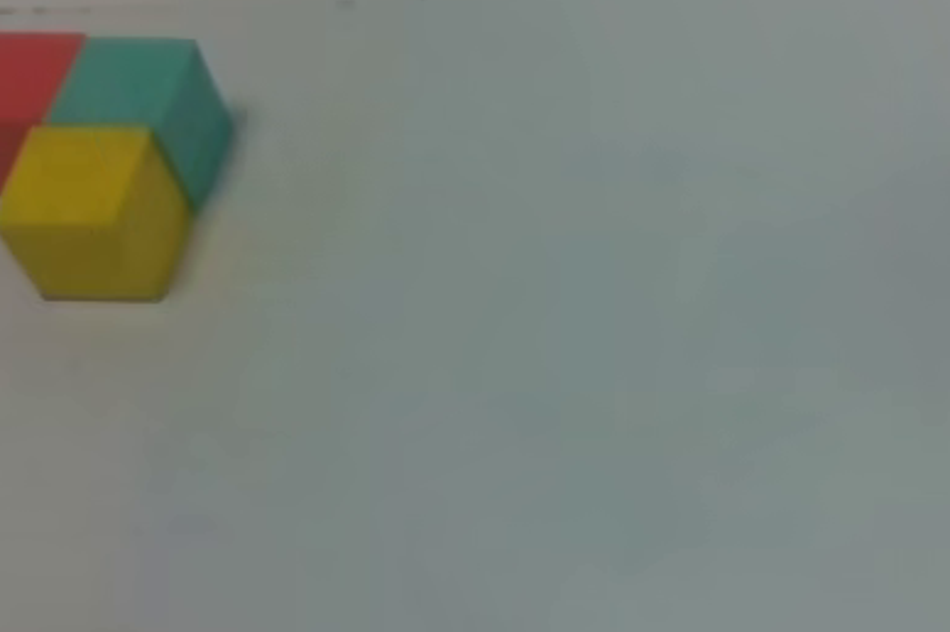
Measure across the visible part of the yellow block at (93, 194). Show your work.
True size: about 4.9 cm
Opposite edges: (91, 297), (95, 128)
Size in pixels = sqrt((95 - 91)^2 + (297 - 128)^2) = 169 px
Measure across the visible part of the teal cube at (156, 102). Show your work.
True size: about 5.2 cm
Opposite edges: (77, 56), (229, 146)
Size in pixels = sqrt((229 - 77)^2 + (146 - 56)^2) = 177 px
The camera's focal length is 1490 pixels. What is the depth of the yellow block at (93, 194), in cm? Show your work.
Distance from the camera = focal length * true size / size in pixels = 1490 * 4.9 / 169 = 43.2 cm
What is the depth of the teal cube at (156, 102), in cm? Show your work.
Distance from the camera = focal length * true size / size in pixels = 1490 * 5.2 / 177 = 43.8 cm
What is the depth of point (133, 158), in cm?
42.5
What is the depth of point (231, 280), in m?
0.445
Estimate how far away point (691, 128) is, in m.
0.465
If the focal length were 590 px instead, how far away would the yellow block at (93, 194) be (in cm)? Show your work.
Distance from the camera = focal length * true size / size in pixels = 590 * 4.9 / 169 = 17.1 cm
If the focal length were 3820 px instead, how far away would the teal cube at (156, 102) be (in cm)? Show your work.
Distance from the camera = focal length * true size / size in pixels = 3820 * 5.2 / 177 = 112.2 cm
